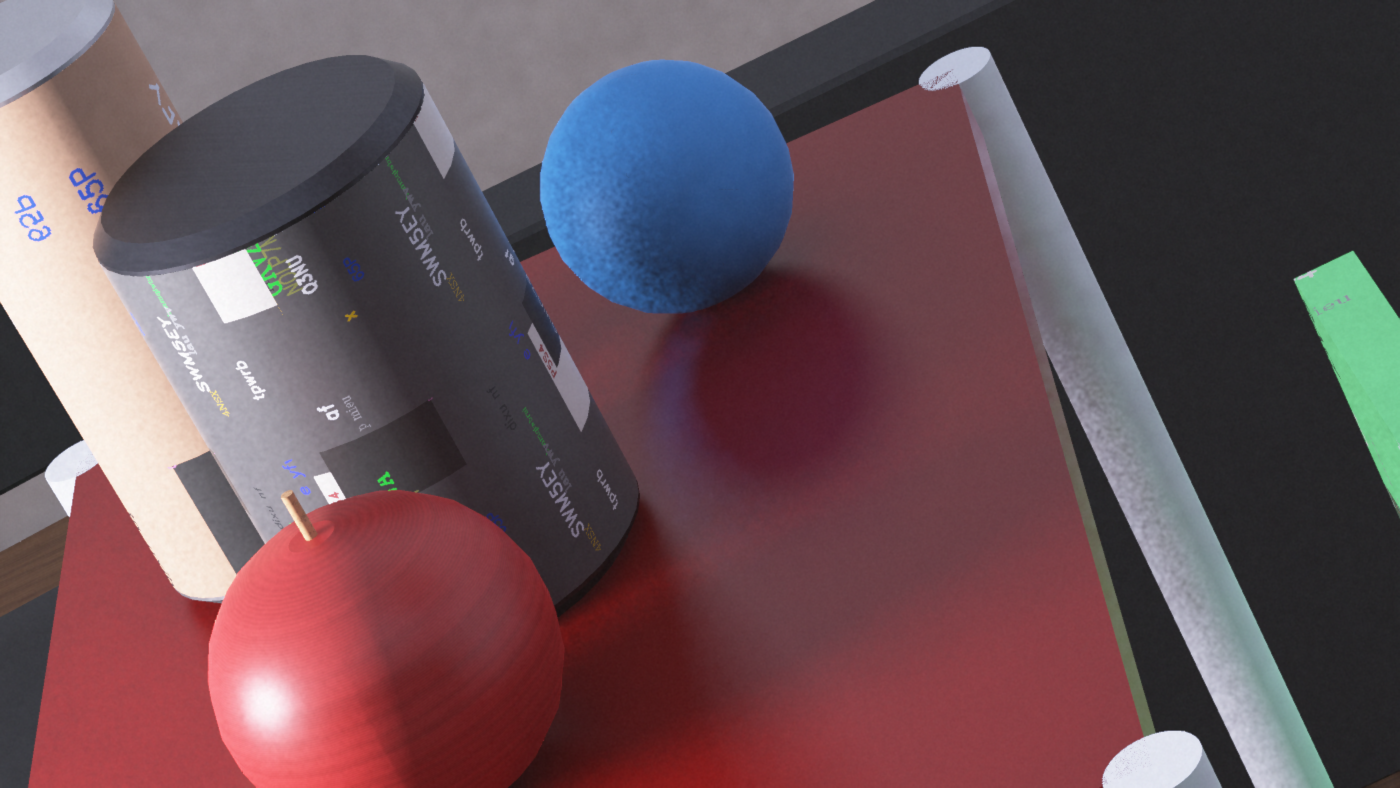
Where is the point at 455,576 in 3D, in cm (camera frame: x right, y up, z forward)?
(-4.5, -3.4, 80.0)

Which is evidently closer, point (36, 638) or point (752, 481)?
point (752, 481)

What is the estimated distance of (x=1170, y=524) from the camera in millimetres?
1067

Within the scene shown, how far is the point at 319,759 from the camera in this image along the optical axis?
0.796m

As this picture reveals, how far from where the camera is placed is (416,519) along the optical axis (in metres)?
0.809

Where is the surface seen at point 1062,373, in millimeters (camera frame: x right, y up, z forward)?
(89, 5, 1051)

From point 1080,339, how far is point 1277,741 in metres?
0.129

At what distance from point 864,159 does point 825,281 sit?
5.4 cm

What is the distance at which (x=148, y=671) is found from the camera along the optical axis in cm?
93.9

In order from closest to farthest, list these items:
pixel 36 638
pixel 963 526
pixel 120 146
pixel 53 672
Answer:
1. pixel 963 526
2. pixel 120 146
3. pixel 53 672
4. pixel 36 638

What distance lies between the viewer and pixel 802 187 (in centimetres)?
100.0

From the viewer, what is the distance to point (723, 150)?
0.937 metres

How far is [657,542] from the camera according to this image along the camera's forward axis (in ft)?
2.910

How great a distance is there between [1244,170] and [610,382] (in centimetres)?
161.2

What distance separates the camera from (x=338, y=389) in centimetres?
84.3

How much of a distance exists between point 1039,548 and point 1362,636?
6.210ft

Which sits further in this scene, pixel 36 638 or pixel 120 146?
pixel 36 638

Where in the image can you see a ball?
(667, 186)
